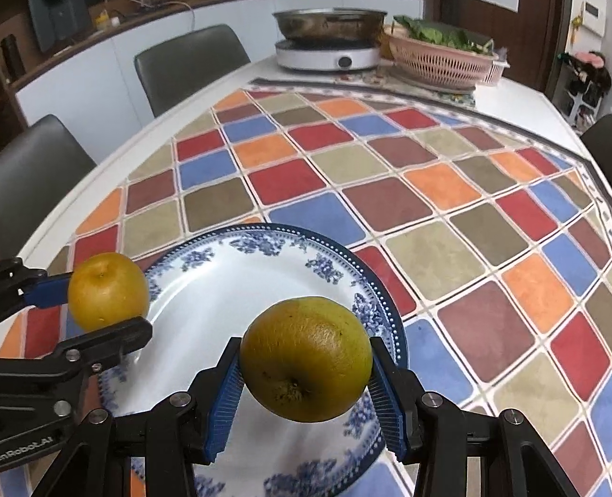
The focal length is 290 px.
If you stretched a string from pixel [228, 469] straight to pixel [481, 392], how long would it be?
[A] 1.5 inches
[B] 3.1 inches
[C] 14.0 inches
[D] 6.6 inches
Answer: D
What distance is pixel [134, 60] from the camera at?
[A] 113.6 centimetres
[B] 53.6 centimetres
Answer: B
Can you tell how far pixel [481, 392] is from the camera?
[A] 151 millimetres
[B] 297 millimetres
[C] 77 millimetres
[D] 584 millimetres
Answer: A
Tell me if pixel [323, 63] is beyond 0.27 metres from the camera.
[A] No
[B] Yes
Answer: B
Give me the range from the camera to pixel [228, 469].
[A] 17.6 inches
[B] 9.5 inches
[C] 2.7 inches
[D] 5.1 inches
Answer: D
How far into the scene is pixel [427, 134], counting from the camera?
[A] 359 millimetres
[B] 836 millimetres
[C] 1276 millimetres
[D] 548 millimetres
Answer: A
